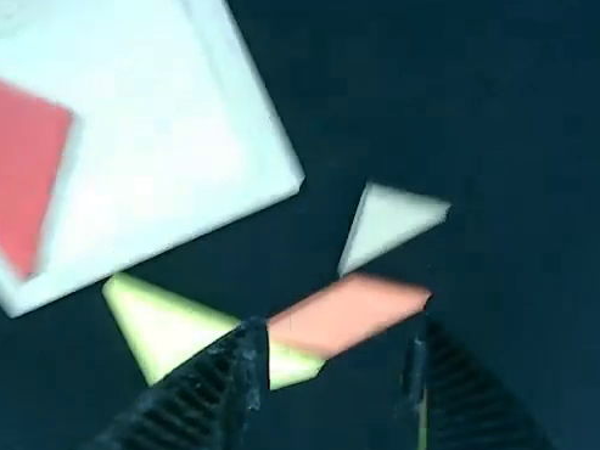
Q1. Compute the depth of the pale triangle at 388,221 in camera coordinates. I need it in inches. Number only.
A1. 9.2

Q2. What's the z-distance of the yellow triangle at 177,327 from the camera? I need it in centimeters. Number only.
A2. 23.2

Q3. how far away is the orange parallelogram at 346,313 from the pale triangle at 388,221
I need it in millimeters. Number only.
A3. 44

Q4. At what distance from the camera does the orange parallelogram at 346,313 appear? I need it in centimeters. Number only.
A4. 24.5

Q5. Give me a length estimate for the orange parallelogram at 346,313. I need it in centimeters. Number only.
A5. 6.1

